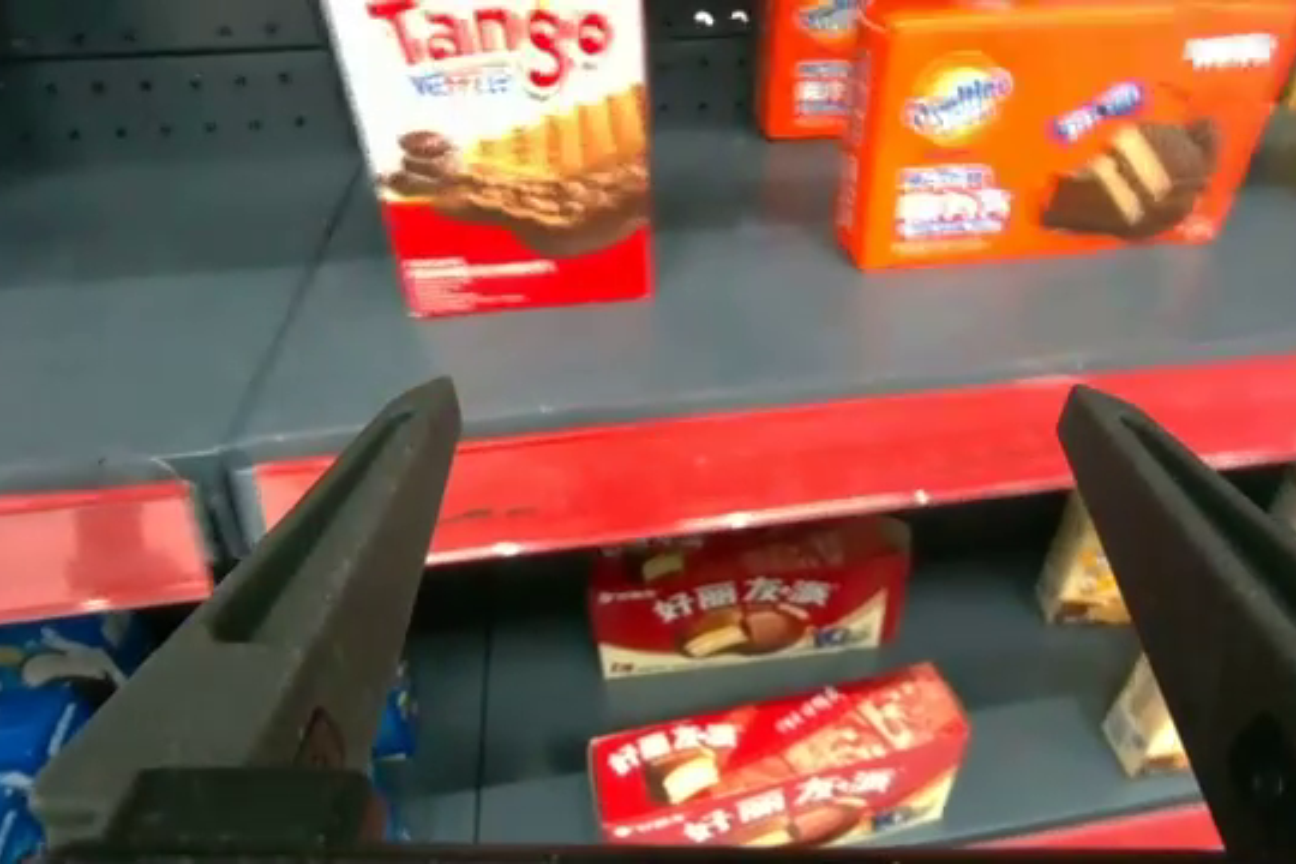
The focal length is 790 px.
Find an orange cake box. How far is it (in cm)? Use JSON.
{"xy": [1050, 133], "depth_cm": 31.3}
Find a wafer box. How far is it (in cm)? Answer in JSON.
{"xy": [510, 145], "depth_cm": 27.8}
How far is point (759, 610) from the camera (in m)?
0.63
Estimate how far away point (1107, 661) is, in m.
0.66
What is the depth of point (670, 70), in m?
0.52
